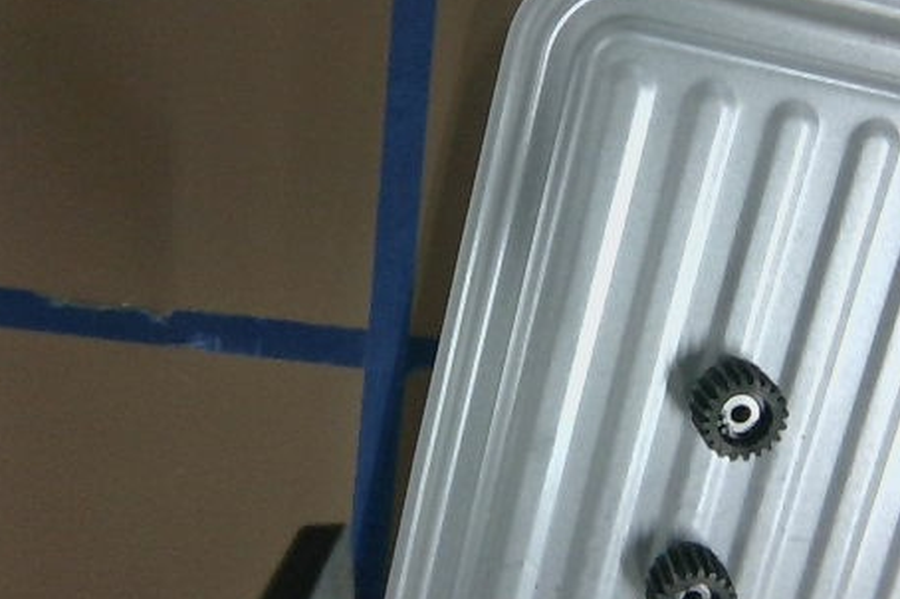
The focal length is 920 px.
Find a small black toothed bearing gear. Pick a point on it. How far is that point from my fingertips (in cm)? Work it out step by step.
Where the fingertips would meet: pixel (624, 540), depth ≈ 16.0 cm
Small black toothed bearing gear: pixel (736, 401), depth ≈ 21.8 cm
Forward = object depth − fingertip depth = 21.8 − 16.0 = 5.8 cm
Right of the fingertips ≈ 3.1 cm
Down from the fingertips ≈ -1.2 cm
Total distance = √(forward² + right² + down²) = √(5.8² + 3.1² + (-1.2)²) = 6.7 cm
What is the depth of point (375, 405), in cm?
22.7
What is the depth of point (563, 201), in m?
0.22
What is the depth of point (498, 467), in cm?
23.0
